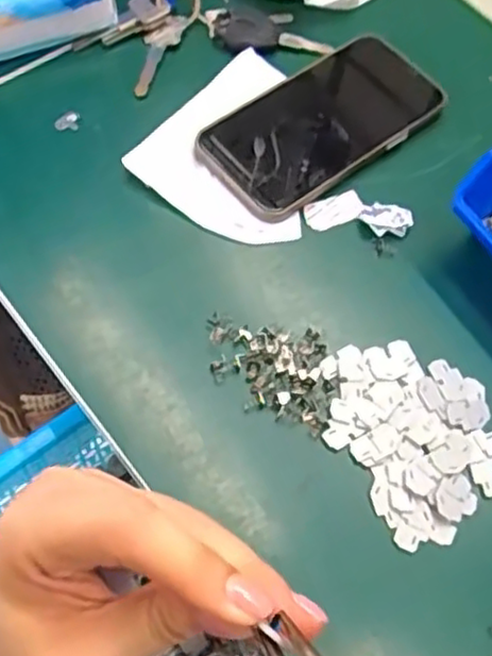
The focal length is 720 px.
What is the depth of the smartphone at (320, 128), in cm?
45.6
